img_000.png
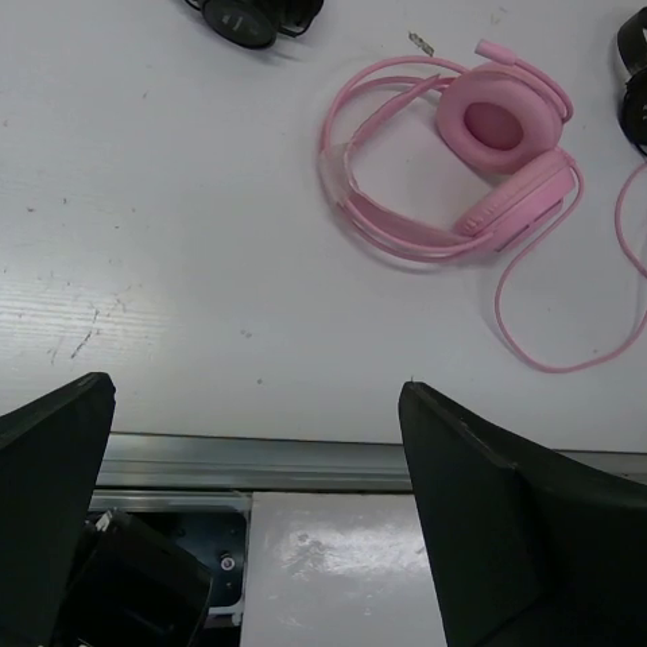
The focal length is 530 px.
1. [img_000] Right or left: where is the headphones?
right
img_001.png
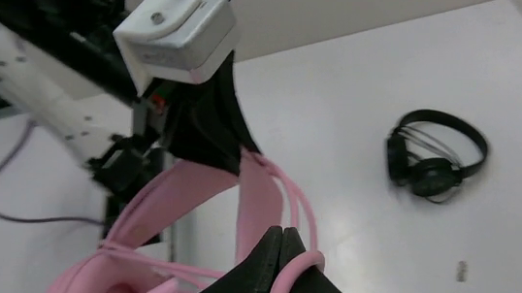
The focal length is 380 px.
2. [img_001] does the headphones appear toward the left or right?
right
